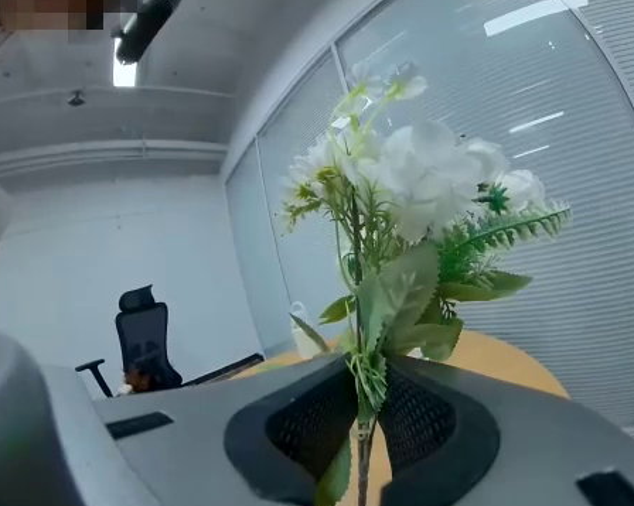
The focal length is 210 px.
[INFO] nearest to cam (the point at (x=507, y=372)|the point at (x=378, y=64)): the point at (x=507, y=372)
[INFO] the point at (x=249, y=341) observed depth: 2.57m
[INFO] estimated depth of the point at (x=191, y=219): 2.53m
[INFO] the point at (x=197, y=280) vs the point at (x=248, y=159) closest: the point at (x=248, y=159)
[INFO] depth reading for the point at (x=215, y=139): 2.75m
[INFO] dist the point at (x=249, y=341) to the point at (x=248, y=159): 2.06m
[INFO] distance the point at (x=507, y=372) to the point at (x=191, y=219): 3.01m
